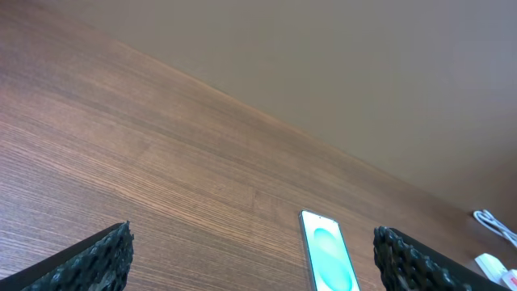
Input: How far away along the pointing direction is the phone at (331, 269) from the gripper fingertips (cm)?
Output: 15.7 cm
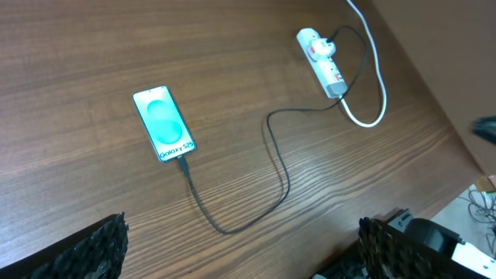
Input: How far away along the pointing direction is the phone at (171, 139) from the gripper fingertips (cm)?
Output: 34.7 cm
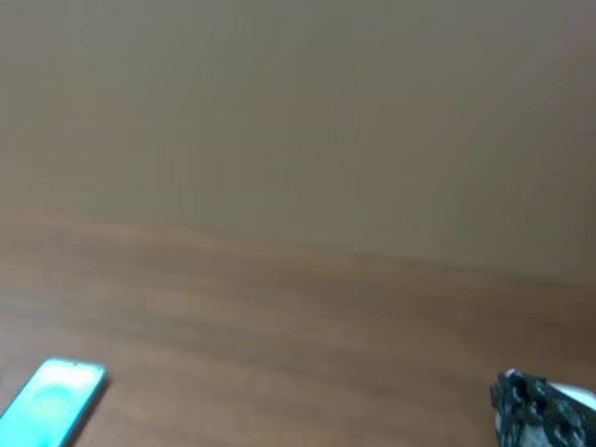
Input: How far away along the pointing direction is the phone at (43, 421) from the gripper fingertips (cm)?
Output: 25.9 cm
